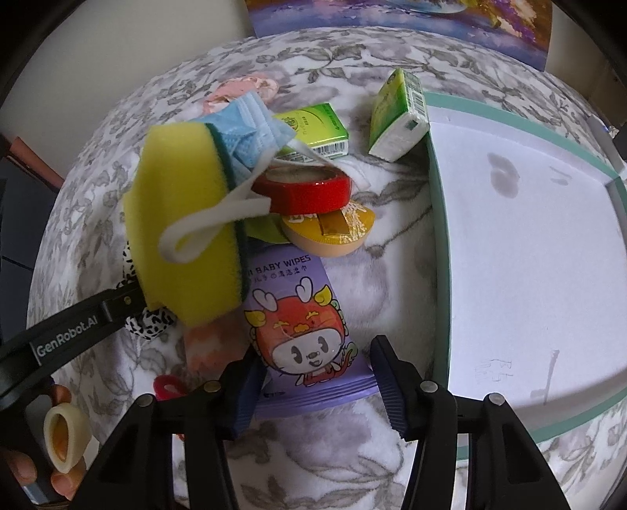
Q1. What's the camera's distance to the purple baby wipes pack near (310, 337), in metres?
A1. 0.099 metres.

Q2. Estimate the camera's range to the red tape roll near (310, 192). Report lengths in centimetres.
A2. 10.1 centimetres.

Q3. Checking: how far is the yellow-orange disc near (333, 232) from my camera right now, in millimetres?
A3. 111 millimetres.

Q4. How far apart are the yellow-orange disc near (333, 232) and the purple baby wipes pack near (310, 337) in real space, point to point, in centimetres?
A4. 4.9 centimetres.

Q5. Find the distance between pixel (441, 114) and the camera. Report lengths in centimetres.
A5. 14.1 centimetres.

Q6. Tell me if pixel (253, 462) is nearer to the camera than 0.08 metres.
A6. No.

